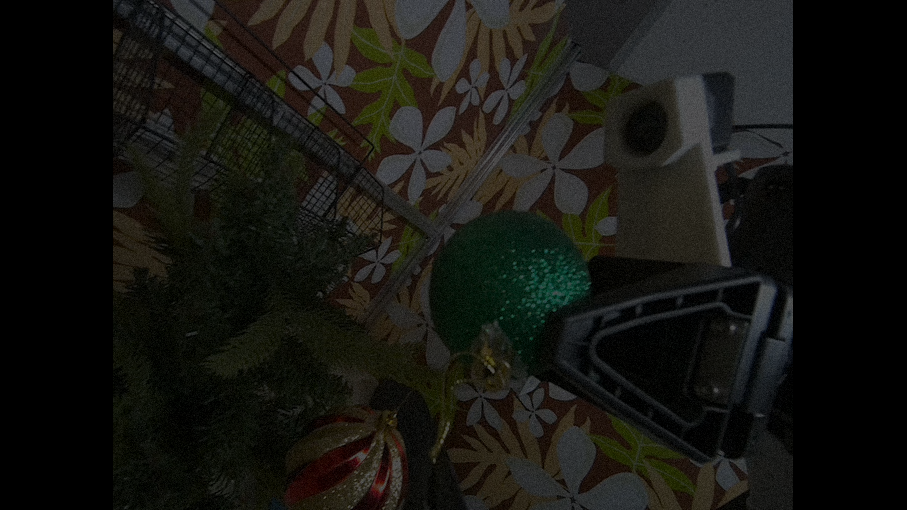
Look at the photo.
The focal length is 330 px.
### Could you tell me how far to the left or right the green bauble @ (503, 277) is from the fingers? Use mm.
right: 21

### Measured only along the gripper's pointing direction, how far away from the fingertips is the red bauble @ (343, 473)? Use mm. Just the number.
60

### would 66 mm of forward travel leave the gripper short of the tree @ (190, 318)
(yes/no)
yes

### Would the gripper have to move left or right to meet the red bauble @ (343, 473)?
left

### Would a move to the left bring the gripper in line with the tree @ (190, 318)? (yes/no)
yes

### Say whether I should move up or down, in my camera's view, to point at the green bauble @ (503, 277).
up

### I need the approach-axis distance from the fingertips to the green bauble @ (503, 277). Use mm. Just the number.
29

